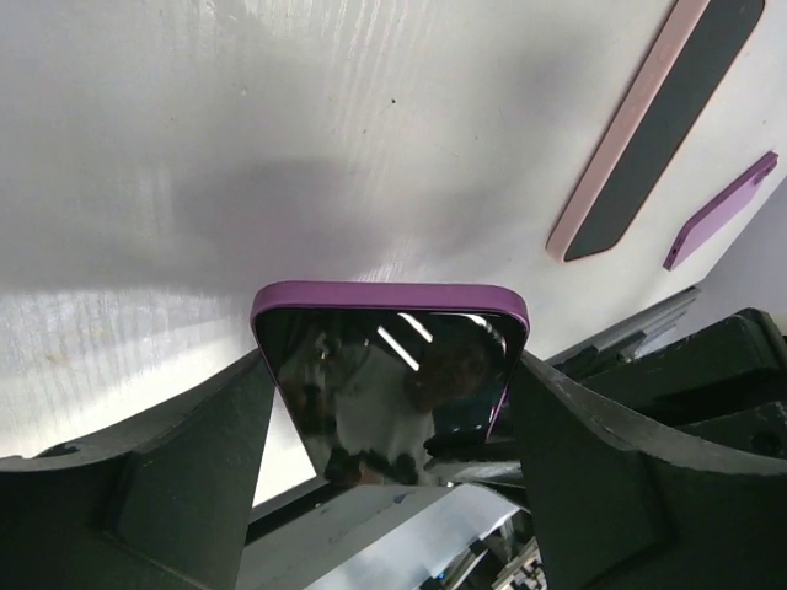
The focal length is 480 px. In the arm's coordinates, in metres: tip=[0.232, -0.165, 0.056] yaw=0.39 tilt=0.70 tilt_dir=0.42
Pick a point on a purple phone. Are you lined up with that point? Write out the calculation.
Purple phone: at (384, 368)
Going straight down, the gripper lands at: (391, 358)
Error right in the image ≈ -0.009 m
Error up in the image ≈ 0.012 m, ignoring height (the point only appears below the landing spot because of the viewpoint)
Image right, in the arm's axes = (cos(yaw), sin(yaw)) = (cos(0.39), sin(0.39)) = (0.925, 0.380)
Image up, in the arm's axes = (-sin(yaw), cos(yaw)) = (-0.380, 0.925)
Move = error right × image right + error up × image up = -0.009 × (0.925, 0.380) + 0.012 × (-0.380, 0.925) = (-0.013, 0.008) m
New position = tip + move = (0.232, -0.165) + (-0.013, 0.008) = (0.219, -0.157) m
Distance to move = √((-0.013)² + 0.008²) = 0.015 m
Lined up (within 0.02 m)? 0.015 < 0.02, so yes
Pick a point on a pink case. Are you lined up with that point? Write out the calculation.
Pink case: at (654, 66)
Going straight down, the gripper lands at: (391, 358)
Error right in the image ≈ 0.175 m
Error up in the image ≈ 0.031 m
Image right, in the arm's axes = (cos(yaw), sin(yaw)) = (cos(0.39), sin(0.39)) = (0.925, 0.380)
Image up, in the arm's axes = (-sin(yaw), cos(yaw)) = (-0.380, 0.925)
Move = error right × image right + error up × image up = 0.175 × (0.925, 0.380) + 0.031 × (-0.380, 0.925) = (0.150, 0.095) m
New position = tip + move = (0.232, -0.165) + (0.150, 0.095) = (0.382, -0.070) m
Distance to move = √(0.150² + 0.095²) = 0.178 m
Lined up (within 0.02 m)? 0.178 ≥ 0.02, so no
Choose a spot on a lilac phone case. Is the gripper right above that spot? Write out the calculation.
Lilac phone case: at (708, 220)
Going straight down, the gripper lands at: (391, 358)
Error right in the image ≈ 0.410 m
Error up in the image ≈ -0.177 m, ignoring height (the point only appears above the landing spot because of the viewpoint)
Image right, in the arm's axes = (cos(yaw), sin(yaw)) = (cos(0.39), sin(0.39)) = (0.925, 0.380)
Image up, in the arm's axes = (-sin(yaw), cos(yaw)) = (-0.380, 0.925)
Move = error right × image right + error up × image up = 0.410 × (0.925, 0.380) + (-0.177) × (-0.380, 0.925) = (0.447, -0.008) m
New position = tip + move = (0.232, -0.165) + (0.447, -0.008) = (0.679, -0.173) m
Distance to move = √(0.447² + (-0.008)²) = 0.447 m
Lined up (within 0.02 m)? 0.447 ≥ 0.02, so no
